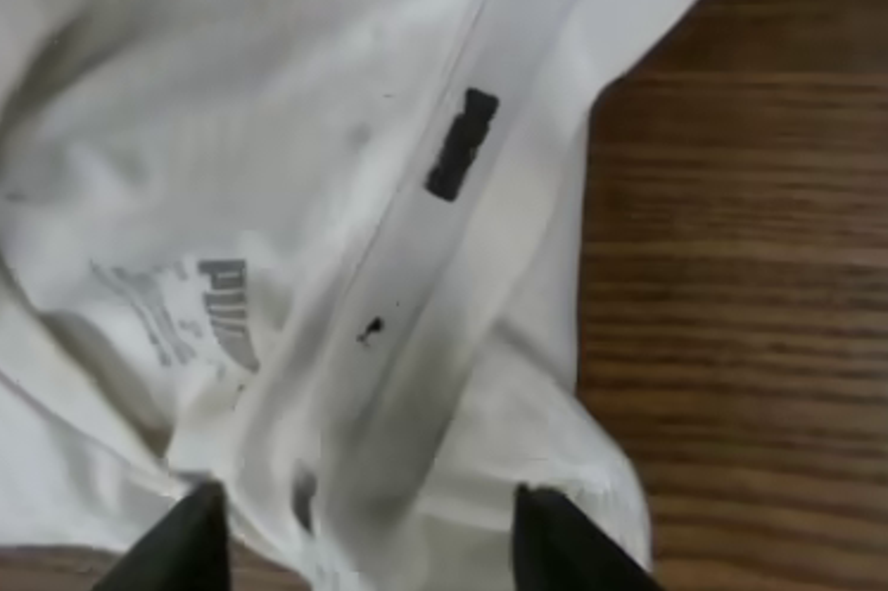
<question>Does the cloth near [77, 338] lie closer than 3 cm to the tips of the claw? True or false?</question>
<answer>false</answer>
